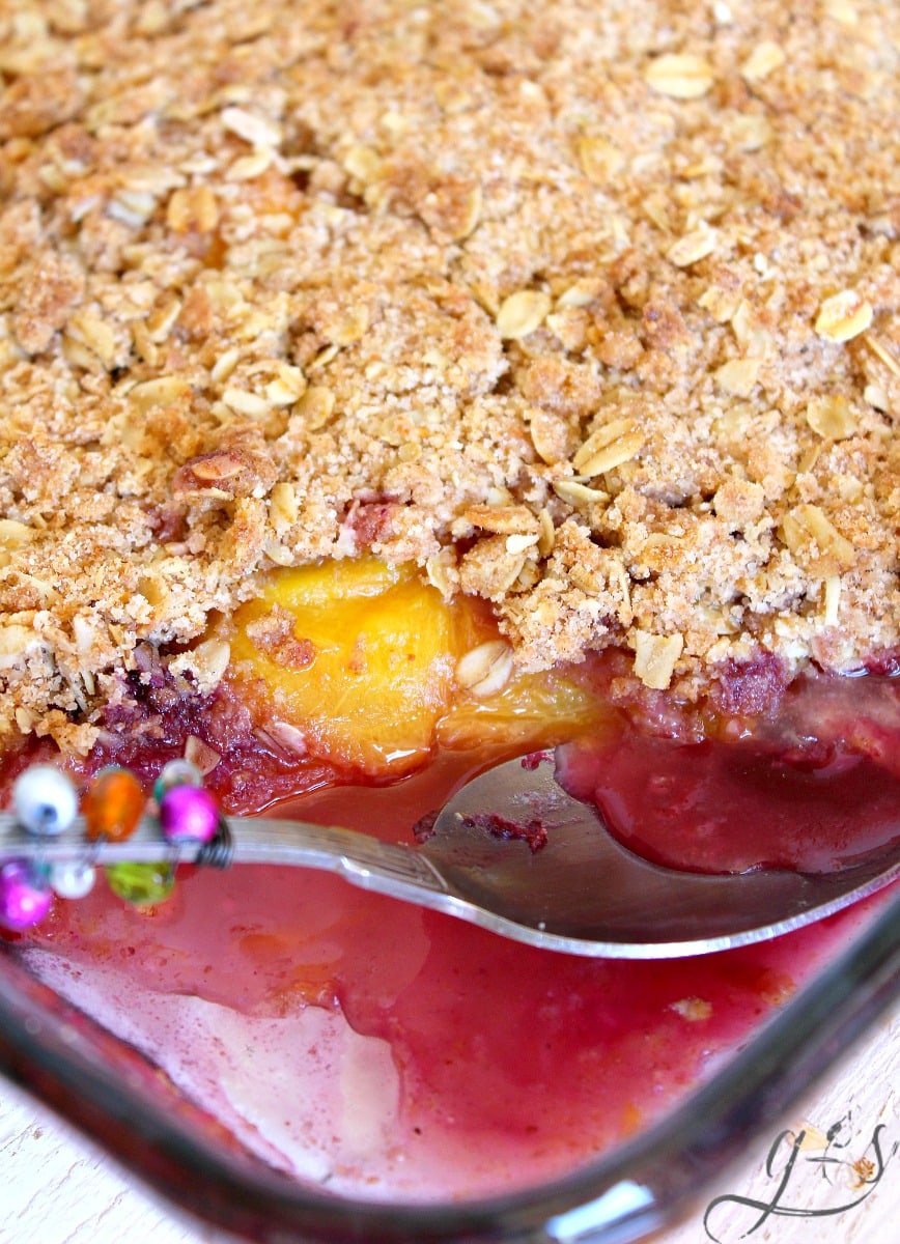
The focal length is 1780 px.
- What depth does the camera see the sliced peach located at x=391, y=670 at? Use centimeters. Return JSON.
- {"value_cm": 25.9}
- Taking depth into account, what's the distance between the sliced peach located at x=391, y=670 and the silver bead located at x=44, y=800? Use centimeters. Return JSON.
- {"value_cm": 6.6}
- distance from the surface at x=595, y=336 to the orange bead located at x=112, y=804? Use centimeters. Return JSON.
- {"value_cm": 11.2}
